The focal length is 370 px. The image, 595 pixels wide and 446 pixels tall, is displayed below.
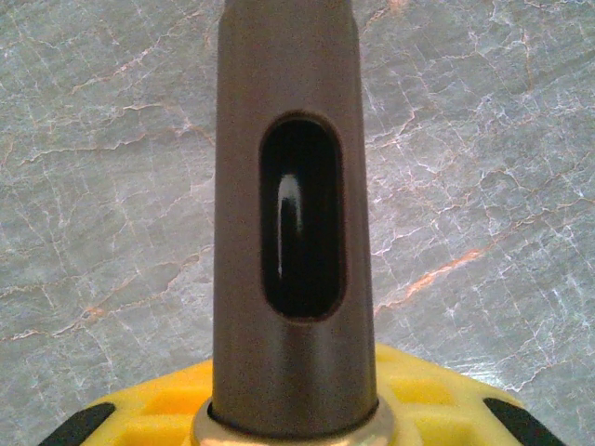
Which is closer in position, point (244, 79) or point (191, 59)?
point (244, 79)

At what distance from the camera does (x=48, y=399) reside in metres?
0.213

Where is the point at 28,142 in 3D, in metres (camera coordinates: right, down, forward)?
(-0.161, -0.049, 0.220)

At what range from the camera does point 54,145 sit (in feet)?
0.722

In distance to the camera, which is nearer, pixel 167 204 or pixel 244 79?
pixel 244 79

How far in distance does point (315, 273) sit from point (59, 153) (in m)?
0.223

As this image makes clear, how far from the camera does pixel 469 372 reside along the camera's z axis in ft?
0.730

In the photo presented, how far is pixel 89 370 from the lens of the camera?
0.215 m

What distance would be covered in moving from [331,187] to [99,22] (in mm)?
240

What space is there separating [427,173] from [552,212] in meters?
0.084

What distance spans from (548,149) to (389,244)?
0.120 metres

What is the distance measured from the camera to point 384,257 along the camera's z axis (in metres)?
0.223

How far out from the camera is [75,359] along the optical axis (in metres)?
0.215

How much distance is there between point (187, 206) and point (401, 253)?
133 mm

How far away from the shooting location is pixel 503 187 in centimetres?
22.8

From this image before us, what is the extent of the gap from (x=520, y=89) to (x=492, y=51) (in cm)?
3.0

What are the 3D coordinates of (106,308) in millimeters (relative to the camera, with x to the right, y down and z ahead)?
(-111, 51, 217)

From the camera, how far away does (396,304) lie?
0.730 feet

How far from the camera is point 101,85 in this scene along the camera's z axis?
0.223 meters

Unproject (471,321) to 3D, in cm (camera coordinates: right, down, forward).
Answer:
(11.0, 6.0, 22.3)
